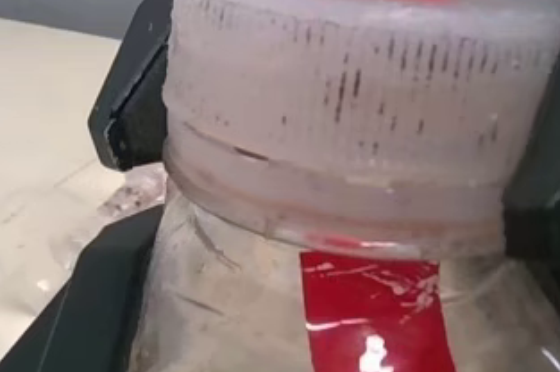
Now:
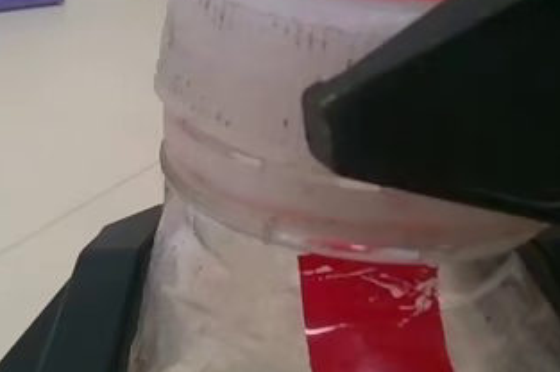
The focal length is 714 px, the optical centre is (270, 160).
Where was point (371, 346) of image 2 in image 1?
moved
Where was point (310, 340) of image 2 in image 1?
moved
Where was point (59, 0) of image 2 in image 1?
out of view
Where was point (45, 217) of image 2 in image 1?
out of view
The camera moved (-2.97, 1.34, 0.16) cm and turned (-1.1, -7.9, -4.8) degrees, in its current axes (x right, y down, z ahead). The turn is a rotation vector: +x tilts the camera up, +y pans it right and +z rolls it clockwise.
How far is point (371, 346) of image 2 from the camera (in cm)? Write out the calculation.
Match in image 1: it moved, so can't triangulate
Depth ≈ 6.1 cm
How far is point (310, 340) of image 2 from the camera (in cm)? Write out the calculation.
Match in image 1: it moved, so can't triangulate
Depth ≈ 6.2 cm
